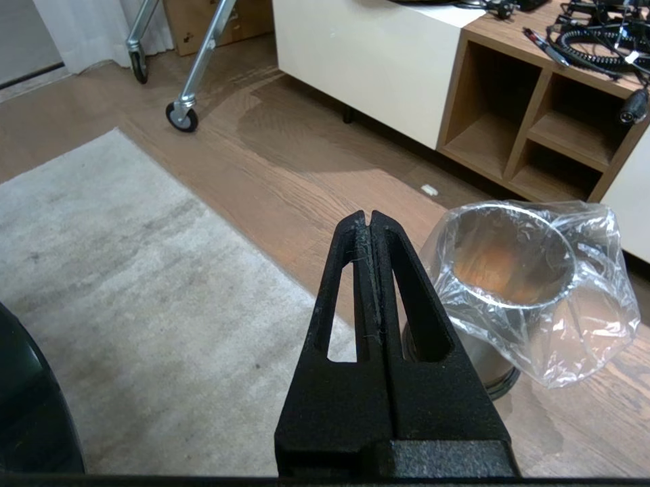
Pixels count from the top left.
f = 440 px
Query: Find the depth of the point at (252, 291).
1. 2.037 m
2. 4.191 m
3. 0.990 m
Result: 3. 0.990 m
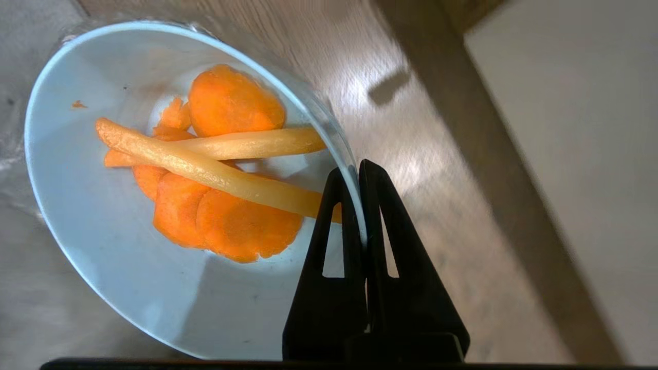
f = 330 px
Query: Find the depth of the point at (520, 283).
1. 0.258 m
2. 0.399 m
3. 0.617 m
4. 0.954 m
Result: 3. 0.617 m
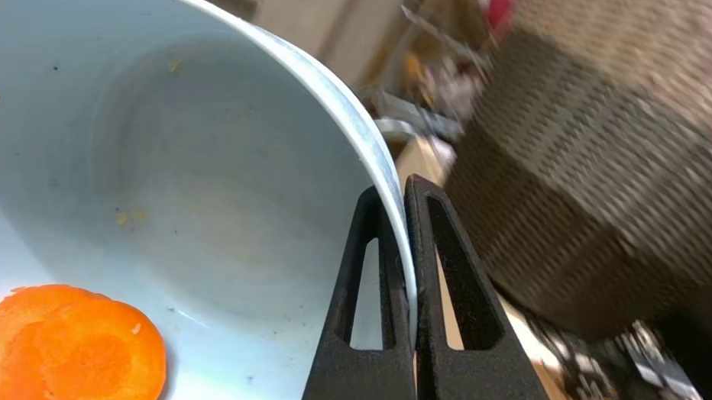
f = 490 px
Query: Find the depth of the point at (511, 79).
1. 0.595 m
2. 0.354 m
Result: 1. 0.595 m
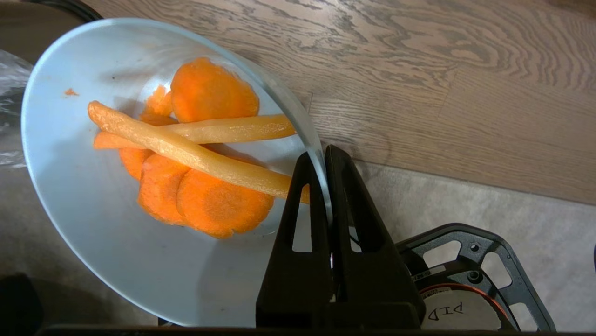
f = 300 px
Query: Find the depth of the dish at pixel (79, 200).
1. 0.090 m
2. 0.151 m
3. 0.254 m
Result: 2. 0.151 m
